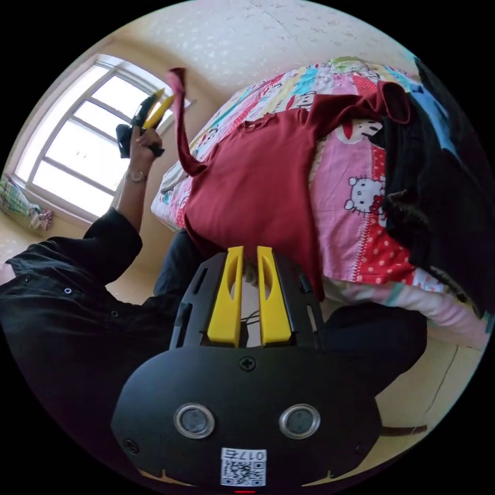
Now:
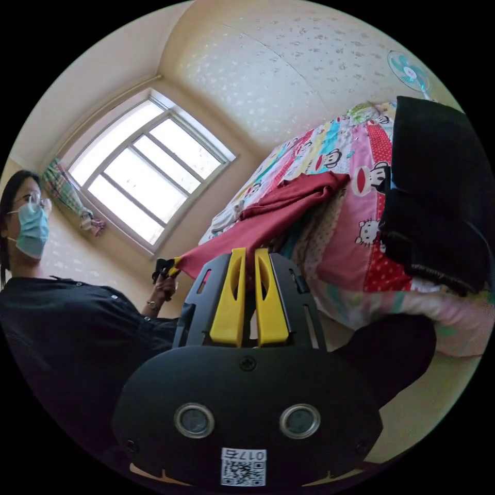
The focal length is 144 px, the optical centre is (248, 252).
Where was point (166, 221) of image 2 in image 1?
[115, 188]
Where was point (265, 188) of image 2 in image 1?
[222, 133]
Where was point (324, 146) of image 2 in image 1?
[297, 87]
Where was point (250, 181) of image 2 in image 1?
[205, 128]
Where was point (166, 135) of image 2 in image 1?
[109, 94]
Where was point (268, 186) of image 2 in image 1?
[226, 131]
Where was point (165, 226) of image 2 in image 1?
[114, 194]
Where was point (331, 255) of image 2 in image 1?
[310, 222]
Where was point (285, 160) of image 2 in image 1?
[248, 102]
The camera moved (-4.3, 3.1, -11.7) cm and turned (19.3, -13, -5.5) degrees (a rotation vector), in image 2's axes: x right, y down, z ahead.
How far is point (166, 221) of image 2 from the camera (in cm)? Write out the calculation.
In image 1: (115, 188)
Lens distortion: too large to triangulate
Estimated depth ≈ 175.3 cm
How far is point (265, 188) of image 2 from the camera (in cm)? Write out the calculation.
In image 1: (222, 133)
Lens distortion: too large to triangulate
Estimated depth ≈ 103.5 cm
